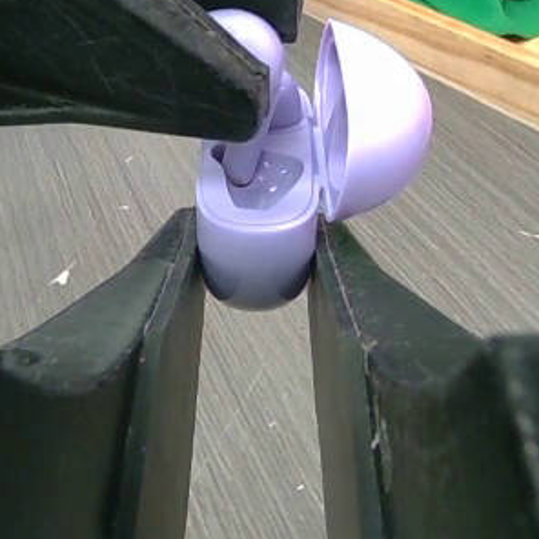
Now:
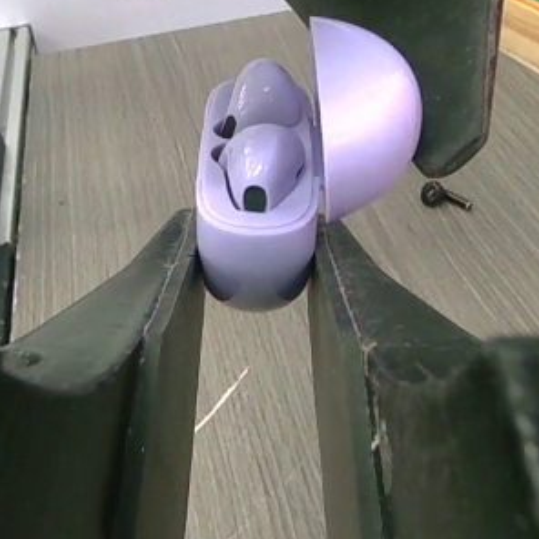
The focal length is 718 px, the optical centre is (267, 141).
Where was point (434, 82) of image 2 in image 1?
moved
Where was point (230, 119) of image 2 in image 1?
moved
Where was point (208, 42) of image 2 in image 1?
hidden
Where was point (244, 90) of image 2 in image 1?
moved
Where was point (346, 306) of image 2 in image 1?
on the gripper
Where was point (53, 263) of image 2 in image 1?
out of view
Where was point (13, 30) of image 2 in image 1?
out of view
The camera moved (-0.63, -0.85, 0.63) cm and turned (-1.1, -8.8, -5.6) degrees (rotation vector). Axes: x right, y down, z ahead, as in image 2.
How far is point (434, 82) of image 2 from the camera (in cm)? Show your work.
Match in image 1: it moved, so can't triangulate
Estimated depth ≈ 13.2 cm
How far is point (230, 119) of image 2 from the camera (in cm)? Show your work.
Match in image 1: it moved, so can't triangulate
Estimated depth ≈ 13.0 cm
